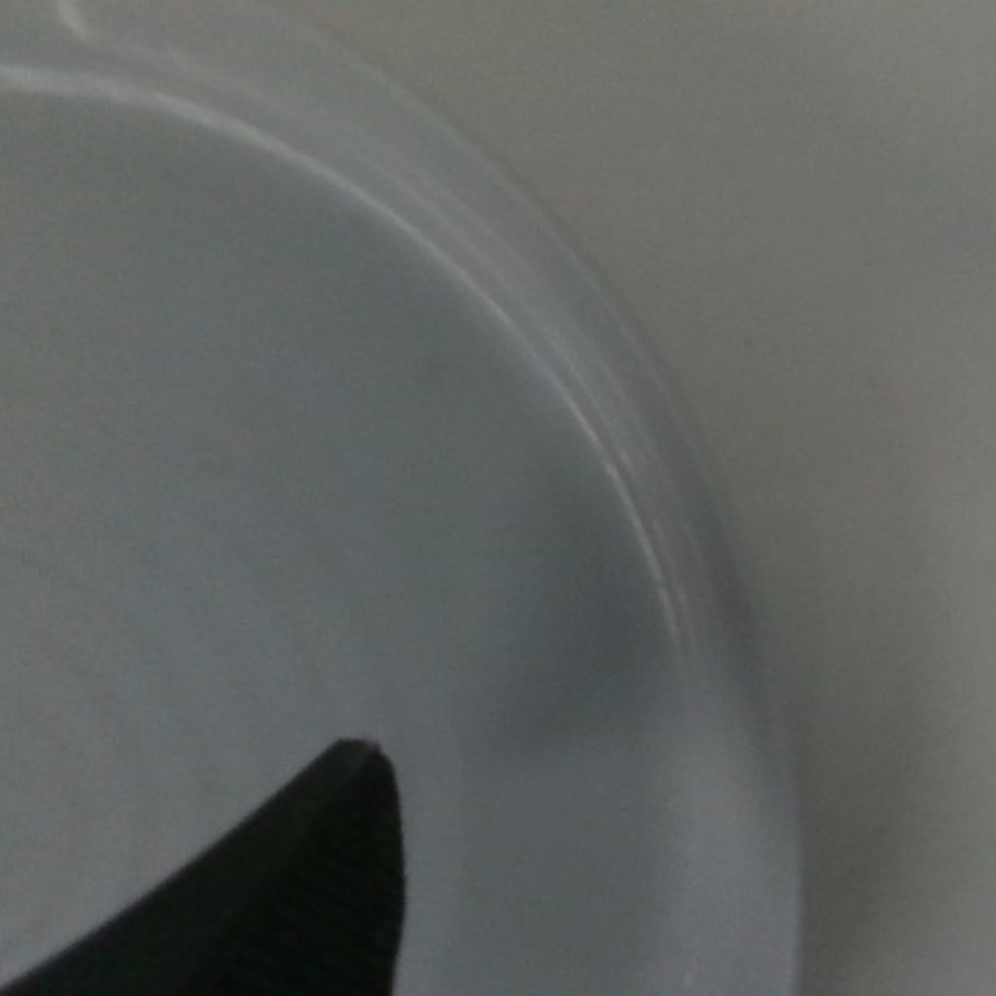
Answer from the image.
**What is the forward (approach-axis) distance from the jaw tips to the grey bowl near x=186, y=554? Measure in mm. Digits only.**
27

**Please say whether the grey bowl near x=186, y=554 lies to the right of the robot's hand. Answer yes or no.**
no

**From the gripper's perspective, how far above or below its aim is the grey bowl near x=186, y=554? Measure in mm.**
18 up

